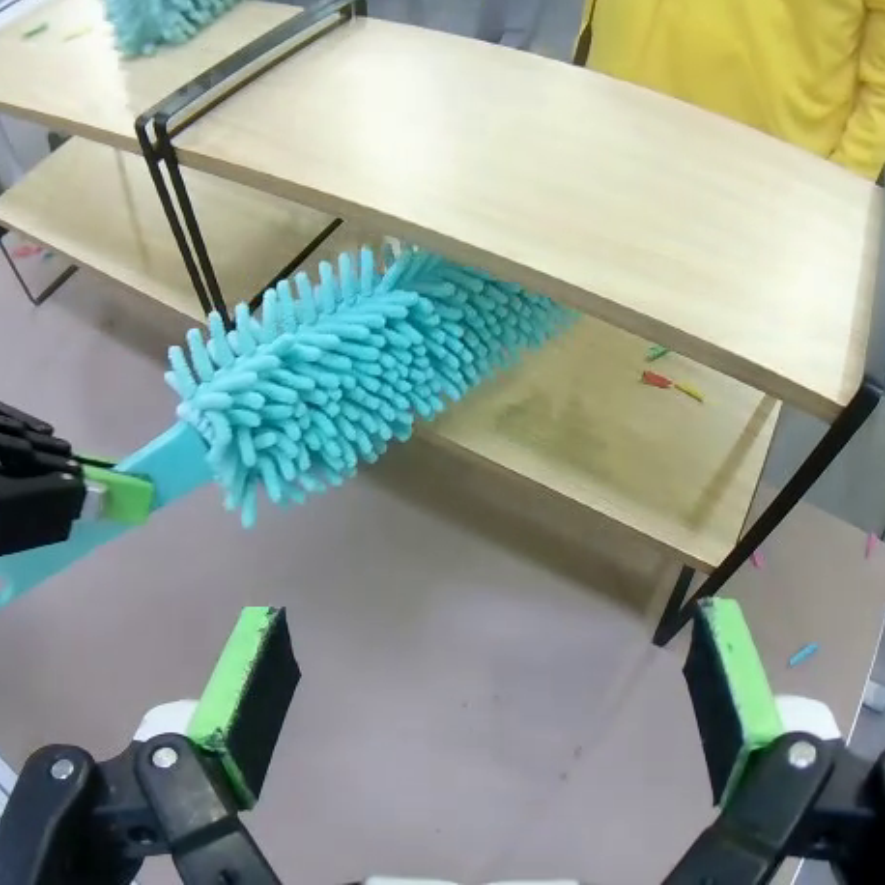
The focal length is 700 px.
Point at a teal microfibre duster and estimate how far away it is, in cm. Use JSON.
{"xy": [296, 397], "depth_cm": 32.9}
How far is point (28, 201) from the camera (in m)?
0.625
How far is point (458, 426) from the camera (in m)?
0.478
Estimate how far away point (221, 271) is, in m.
0.563
